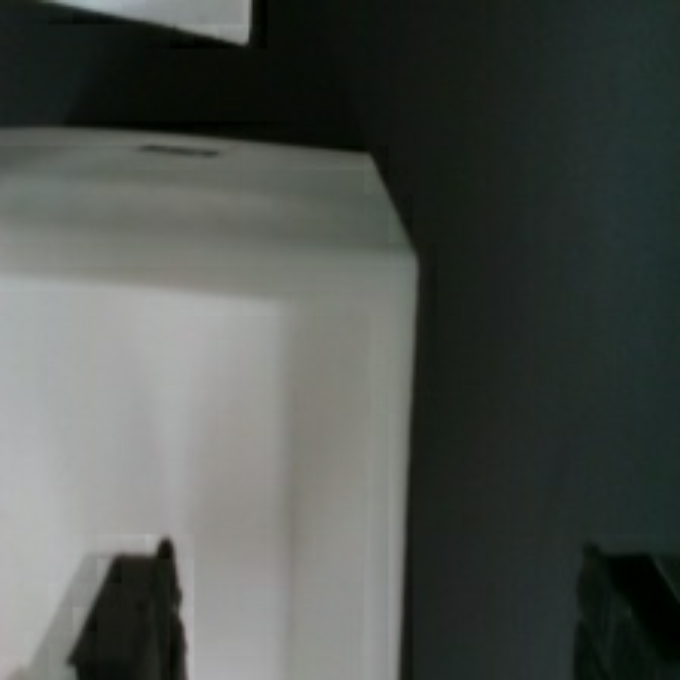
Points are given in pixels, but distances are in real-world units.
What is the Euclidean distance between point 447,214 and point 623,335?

2.9 inches

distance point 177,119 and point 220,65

0.8 inches

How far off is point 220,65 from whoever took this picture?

6.7 inches

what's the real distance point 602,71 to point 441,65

2.3 inches

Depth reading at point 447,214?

7.0 inches

